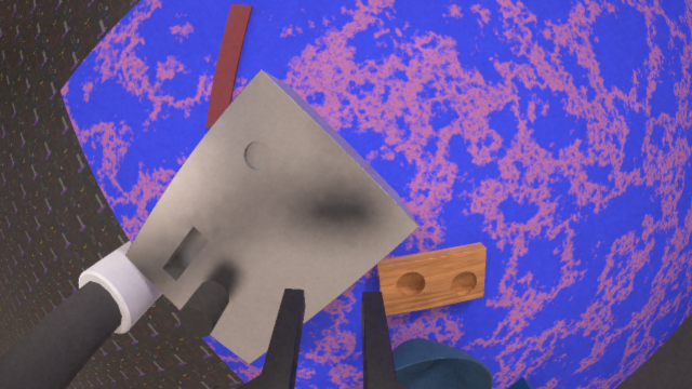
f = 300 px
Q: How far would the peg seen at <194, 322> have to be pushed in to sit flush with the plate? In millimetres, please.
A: About 32 millimeters
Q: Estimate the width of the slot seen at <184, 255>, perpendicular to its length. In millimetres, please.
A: About 13 millimeters
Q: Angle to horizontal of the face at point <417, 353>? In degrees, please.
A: About 65 deg
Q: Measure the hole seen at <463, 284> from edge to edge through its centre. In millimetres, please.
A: About 26 millimeters
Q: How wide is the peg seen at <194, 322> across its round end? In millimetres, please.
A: About 23 millimeters
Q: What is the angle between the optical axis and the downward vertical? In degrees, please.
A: About 14 deg
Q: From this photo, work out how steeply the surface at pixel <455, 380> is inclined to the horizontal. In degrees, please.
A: About 59 deg
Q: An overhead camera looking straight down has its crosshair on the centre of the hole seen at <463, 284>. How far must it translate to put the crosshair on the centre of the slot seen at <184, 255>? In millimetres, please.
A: About 221 millimeters
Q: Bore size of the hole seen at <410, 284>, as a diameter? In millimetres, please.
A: About 26 millimeters
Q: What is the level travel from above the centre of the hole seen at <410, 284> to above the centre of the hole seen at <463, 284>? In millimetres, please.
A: About 51 millimeters
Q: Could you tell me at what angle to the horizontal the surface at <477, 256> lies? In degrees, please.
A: About 1 deg
